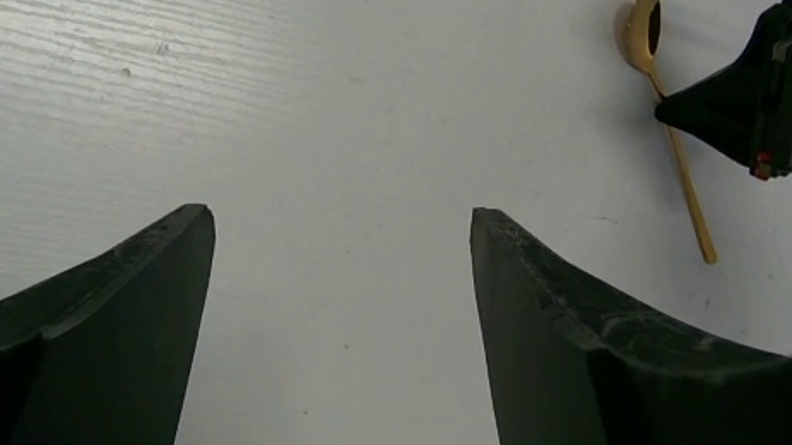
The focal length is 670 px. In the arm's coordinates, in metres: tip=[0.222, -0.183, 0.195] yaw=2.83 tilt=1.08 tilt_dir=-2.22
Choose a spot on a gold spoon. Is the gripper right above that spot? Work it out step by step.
Gold spoon: pixel (640, 33)
Where the gripper would land: (139, 216)
Offset right in the image ≈ 0.319 m
Offset up in the image ≈ 0.125 m
Image right, in the arm's axes = (cos(yaw), sin(yaw)) = (cos(2.83), sin(2.83)) = (-0.952, 0.307)
Image up, in the arm's axes = (-sin(yaw), cos(yaw)) = (-0.307, -0.952)
Move = offset right × image right + offset up × image up = 0.319 × (-0.952, 0.307) + 0.125 × (-0.307, -0.952) = (-0.342, -0.021) m
Target = tip + move = (0.222, -0.183) + (-0.342, -0.021) = (-0.120, -0.204) m
Length of the move = √((-0.342)² + (-0.021)²) = 0.343 m
Lined up (within 0.02 m)? 0.343 ≥ 0.02, so no
